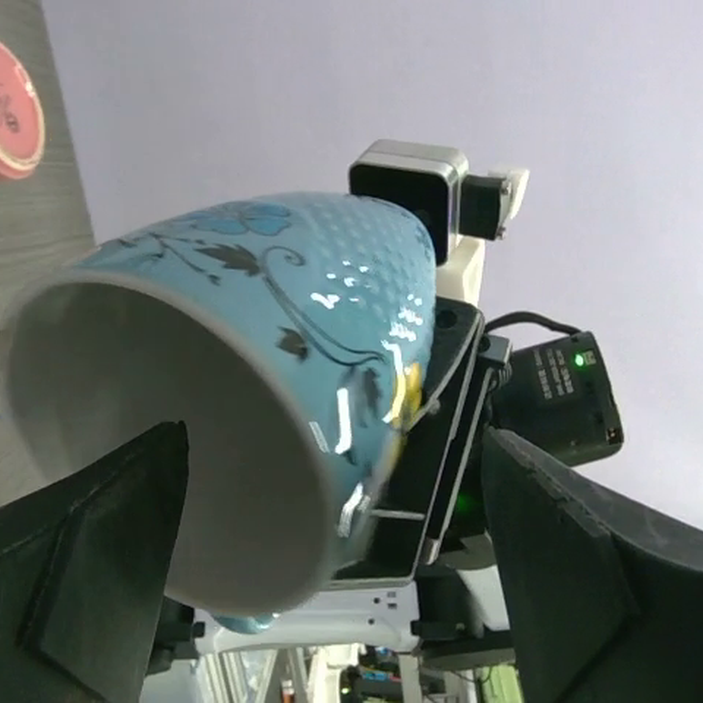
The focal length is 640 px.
Measured left/right from the fingertips, the light blue cup at (236, 322) sits 1.4 cm to the left.
The light blue cup at (236, 322) lies at roughly 10.1 cm from the camera.
